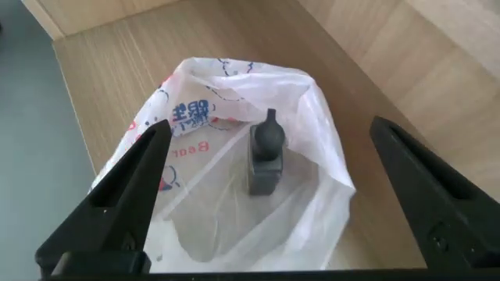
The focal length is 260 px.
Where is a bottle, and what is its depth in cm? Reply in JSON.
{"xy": [266, 141], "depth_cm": 25.4}
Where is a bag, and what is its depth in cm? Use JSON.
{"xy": [223, 230], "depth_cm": 34.0}
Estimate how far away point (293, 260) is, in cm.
27.8
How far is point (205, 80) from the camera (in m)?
0.344
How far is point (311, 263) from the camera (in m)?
0.258
